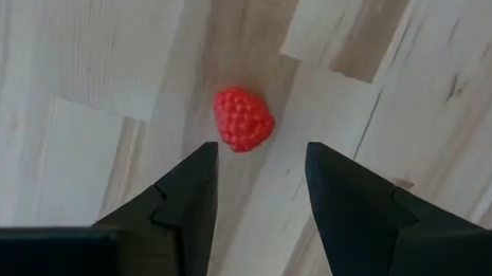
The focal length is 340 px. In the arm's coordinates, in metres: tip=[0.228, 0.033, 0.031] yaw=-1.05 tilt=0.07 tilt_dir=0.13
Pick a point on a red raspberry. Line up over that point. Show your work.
Red raspberry: pixel (246, 120)
Spot straight below the gripper: (260, 124)
Error right in the picture ≈ -0.006 m
Error up in the picture ≈ 0.002 m
Picture right, in the arm's axes = (cos(yaw), sin(yaw)) = (cos(-1.05), sin(-1.05)) = (0.498, -0.867)
Picture up, in the arm's axes = (-sin(yaw), cos(yaw)) = (0.867, 0.498)
Move = error right · picture right + error up · picture up = -0.006 · (0.498, -0.867) + 0.002 · (0.867, 0.498) = (-0.001, 0.006) m
Goal = tip + move = (0.228, 0.033) + (-0.001, 0.006) = (0.227, 0.039) m
Length of the move = √((-0.001)² + 0.006²) = 0.006 m
Already lined up (within 0.02 m)? 0.006 < 0.02, so yes
